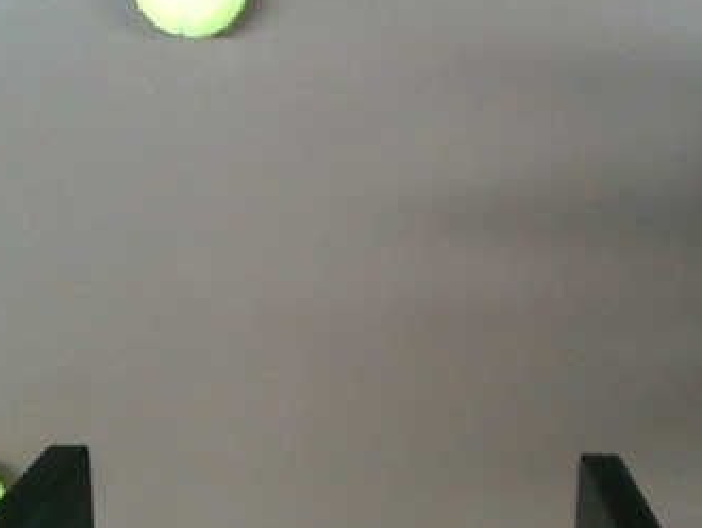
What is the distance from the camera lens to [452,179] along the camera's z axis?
0.582 meters

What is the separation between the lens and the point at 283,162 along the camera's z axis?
0.575 meters

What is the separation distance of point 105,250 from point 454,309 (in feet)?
0.837

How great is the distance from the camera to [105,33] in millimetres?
544

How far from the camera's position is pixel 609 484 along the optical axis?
0.451ft

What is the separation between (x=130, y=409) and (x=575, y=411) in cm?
33.8

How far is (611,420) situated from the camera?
0.648 metres

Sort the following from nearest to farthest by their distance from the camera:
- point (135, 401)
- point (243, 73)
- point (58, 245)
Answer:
1. point (243, 73)
2. point (58, 245)
3. point (135, 401)

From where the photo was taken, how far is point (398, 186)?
58.2 centimetres

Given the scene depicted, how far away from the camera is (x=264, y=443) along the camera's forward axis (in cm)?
64.7

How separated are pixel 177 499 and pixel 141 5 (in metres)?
0.376

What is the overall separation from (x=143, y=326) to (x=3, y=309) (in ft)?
0.328

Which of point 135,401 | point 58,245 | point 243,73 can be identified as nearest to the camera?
point 243,73

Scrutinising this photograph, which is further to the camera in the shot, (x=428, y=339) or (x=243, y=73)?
(x=428, y=339)

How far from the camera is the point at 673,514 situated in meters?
0.677

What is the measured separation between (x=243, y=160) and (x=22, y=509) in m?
0.455

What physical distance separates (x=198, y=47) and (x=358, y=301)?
212 mm

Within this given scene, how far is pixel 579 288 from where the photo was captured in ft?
2.005

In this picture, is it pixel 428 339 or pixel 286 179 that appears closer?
pixel 286 179

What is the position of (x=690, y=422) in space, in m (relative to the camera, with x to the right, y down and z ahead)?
(0.268, 0.124, 0.650)

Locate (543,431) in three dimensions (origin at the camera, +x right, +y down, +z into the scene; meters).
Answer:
(0.150, 0.129, 0.649)

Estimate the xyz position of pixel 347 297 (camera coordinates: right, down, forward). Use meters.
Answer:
(-0.002, 0.023, 0.609)

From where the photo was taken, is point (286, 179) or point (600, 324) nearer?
point (286, 179)
